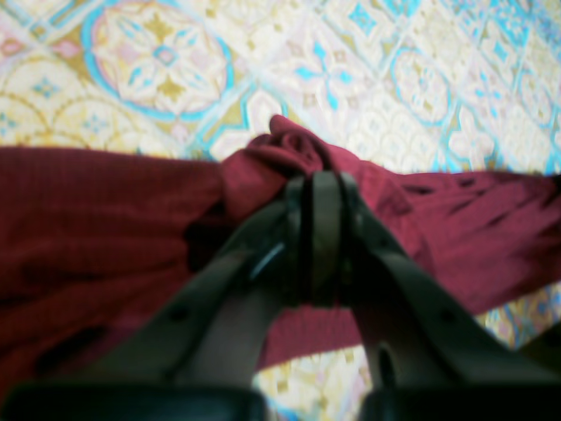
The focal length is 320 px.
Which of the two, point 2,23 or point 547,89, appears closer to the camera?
point 2,23

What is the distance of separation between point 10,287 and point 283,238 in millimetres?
122

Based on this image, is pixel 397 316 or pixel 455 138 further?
pixel 455 138

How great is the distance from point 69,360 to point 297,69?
0.231 m

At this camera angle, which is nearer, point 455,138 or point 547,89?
point 455,138

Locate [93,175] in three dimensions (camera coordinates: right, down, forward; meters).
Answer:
(-0.096, -0.018, 0.178)

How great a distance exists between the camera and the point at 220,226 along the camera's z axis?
0.562ft

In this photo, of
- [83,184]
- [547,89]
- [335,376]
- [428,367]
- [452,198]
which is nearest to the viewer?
[428,367]

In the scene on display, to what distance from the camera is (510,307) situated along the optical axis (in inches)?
11.64

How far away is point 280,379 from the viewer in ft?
0.653

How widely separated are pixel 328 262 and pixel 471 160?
31.0cm

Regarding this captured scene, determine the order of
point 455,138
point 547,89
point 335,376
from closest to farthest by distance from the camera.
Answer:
1. point 335,376
2. point 455,138
3. point 547,89

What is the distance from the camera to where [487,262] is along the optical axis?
26.6 cm

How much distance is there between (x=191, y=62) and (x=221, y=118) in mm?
42

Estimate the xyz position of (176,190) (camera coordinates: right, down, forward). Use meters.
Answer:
(-0.057, -0.011, 0.186)

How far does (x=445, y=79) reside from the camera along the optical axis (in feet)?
1.103

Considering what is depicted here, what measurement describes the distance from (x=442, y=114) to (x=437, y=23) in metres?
0.125

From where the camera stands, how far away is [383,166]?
10.65 inches

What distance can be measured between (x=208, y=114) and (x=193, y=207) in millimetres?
73

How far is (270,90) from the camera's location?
0.240 metres

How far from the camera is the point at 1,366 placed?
0.447 feet

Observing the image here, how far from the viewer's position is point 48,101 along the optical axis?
0.184 metres

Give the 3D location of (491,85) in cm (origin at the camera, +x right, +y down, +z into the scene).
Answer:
(26.8, -16.0, 37.4)
